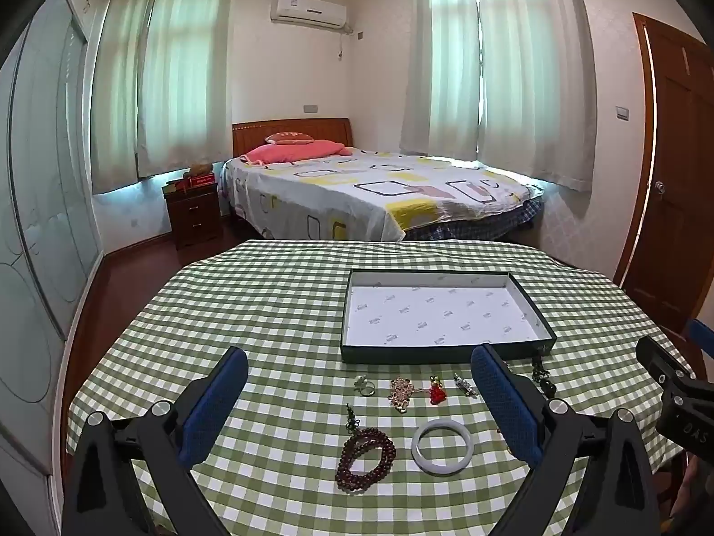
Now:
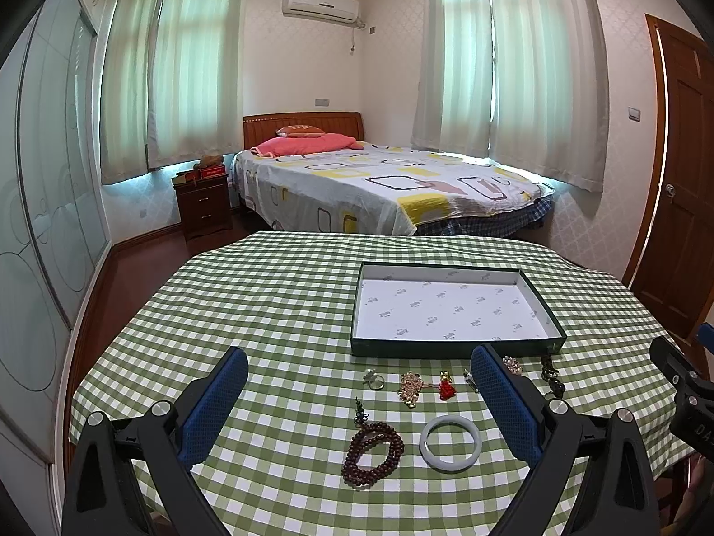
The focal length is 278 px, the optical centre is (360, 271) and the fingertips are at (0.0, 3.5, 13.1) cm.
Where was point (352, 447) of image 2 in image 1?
[344, 453]
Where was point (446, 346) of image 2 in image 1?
[436, 351]
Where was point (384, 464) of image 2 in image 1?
[376, 469]
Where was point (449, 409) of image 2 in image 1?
[440, 413]
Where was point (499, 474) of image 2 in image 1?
[492, 476]
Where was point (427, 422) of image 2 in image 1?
[419, 426]
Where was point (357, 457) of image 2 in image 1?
[350, 463]
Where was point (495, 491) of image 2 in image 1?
[489, 493]
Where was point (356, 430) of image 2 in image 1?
[348, 436]
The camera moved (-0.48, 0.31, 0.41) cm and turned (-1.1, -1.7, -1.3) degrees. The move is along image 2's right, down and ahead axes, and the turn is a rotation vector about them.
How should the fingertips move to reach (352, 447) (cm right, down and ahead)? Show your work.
Match in image 1: (344, 453)
Lens distortion: too large to triangulate
Depth by eye ≈ 24.0 cm
Right of the camera ≈ -0.8 cm
Down from the camera ≈ 17.8 cm
From the fingertips = (right, down, depth) - fingertips = (-0.8, 17.8, 24.0) - (0.0, 3.5, 13.1) = (-0.8, 14.3, 10.9) cm
Between the fingers? no
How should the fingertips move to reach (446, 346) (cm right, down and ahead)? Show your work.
Match in image 1: (436, 351)
Lens distortion: small
Corrected for the turn = (436, 351) rotated by (1.1, 1.7, 1.3) degrees = (443, 348)
Disparity in x = 443 - 446 = -3 px, too small to triangulate
Depth by eye ≈ 34.3 cm
Right of the camera ≈ 11.4 cm
Down from the camera ≈ 9.8 cm
From the fingertips = (right, down, depth) - fingertips = (11.4, 9.8, 34.3) - (0.0, 3.5, 13.1) = (11.4, 6.3, 21.2) cm
Between the fingers? no
